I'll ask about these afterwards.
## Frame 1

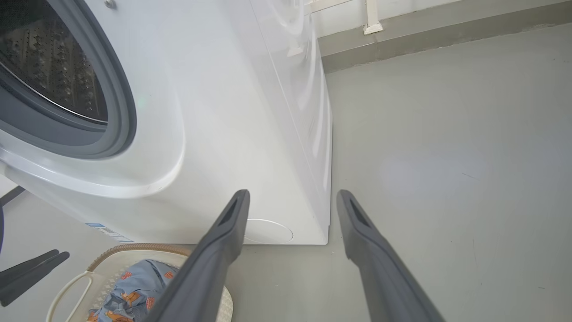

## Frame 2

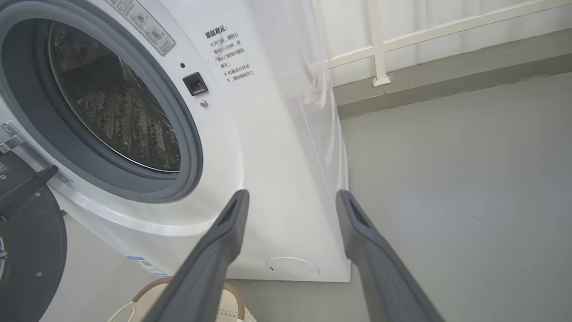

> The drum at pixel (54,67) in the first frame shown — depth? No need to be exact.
Looks like 41 cm.
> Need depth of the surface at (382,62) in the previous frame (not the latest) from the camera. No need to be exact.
76 cm, roughly.
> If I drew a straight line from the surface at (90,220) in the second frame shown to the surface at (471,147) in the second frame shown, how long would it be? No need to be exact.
96 cm
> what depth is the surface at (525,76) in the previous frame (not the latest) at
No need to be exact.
51 cm or so.
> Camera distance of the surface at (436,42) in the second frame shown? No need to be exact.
The depth is 85 cm.
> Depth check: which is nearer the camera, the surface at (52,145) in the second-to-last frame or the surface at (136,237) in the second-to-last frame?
The surface at (52,145) in the second-to-last frame is closer.
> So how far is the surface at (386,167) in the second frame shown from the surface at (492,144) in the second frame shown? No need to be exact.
I get 27 cm.
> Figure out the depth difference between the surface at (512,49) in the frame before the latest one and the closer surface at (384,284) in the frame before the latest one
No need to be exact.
Depth difference is 53 cm.
